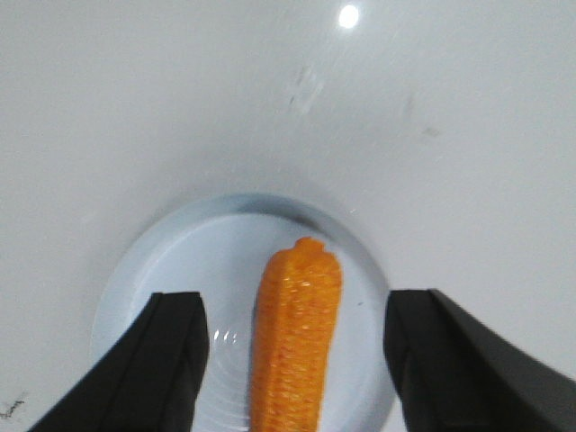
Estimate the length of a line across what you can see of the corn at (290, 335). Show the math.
Real size: about 4.0 cm
Edge pixels: (255, 331), (330, 341)
Apparent size = sqrt((330 - 255)^2 + (341 - 331)^2) = 76 px
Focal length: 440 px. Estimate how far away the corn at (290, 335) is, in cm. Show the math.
Distance from the camera = focal length * real size / apparent size = 440 * 4.0 / 76 = 23.2 cm
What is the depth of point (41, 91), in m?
0.276
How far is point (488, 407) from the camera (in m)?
0.076
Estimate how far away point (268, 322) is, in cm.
23.2
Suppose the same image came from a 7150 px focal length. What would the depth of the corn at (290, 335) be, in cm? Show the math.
Distance from the camera = focal length * real size / apparent size = 7150 * 4.0 / 76 = 376.3 cm
